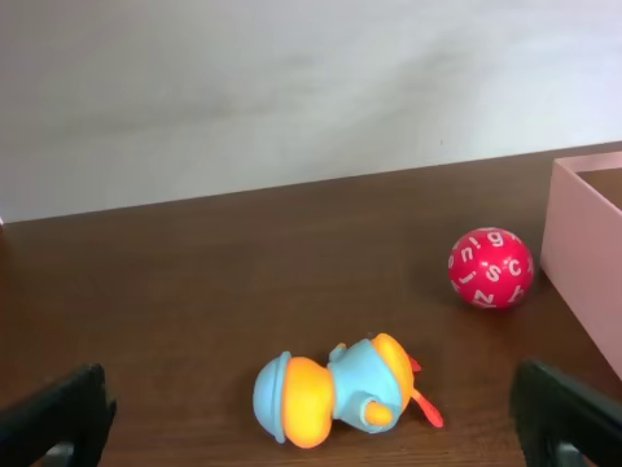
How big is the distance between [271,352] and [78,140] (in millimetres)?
474

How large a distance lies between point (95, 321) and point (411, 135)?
457mm

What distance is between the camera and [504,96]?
1.847 ft

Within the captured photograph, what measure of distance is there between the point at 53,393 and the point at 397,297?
32.4 cm

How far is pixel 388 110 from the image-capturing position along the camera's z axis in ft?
1.900

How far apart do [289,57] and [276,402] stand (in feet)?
1.478

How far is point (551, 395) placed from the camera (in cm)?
7.9

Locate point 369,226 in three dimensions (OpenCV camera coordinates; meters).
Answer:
(0.069, -0.008, 0.490)

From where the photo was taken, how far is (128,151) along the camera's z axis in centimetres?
62.1

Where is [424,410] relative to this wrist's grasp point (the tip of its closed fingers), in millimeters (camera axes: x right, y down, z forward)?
(71, 77, 168)

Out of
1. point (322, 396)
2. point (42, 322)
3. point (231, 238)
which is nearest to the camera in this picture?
point (322, 396)

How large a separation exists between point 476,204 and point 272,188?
0.948ft

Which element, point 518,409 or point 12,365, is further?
point 12,365

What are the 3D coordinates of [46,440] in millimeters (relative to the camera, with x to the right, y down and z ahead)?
(-46, 36, 73)

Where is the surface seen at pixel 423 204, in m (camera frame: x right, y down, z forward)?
(0.138, -0.036, 0.517)

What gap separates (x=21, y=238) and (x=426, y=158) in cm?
60.8

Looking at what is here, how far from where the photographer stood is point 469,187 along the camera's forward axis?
53.6 cm

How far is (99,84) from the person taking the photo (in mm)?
579

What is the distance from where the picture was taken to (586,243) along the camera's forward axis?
28.9 centimetres

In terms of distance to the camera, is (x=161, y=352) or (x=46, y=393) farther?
(x=161, y=352)

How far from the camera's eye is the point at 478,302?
330 mm

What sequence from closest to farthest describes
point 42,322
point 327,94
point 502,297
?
point 502,297
point 42,322
point 327,94

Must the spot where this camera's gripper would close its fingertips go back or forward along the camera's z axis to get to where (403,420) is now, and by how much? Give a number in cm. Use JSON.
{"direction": "forward", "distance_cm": 17.4}

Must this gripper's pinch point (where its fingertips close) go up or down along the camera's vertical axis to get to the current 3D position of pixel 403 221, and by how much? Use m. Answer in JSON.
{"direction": "up", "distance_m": 0.048}

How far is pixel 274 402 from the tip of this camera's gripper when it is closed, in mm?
165

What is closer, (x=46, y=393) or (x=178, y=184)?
(x=46, y=393)

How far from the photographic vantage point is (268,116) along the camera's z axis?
23.18 inches
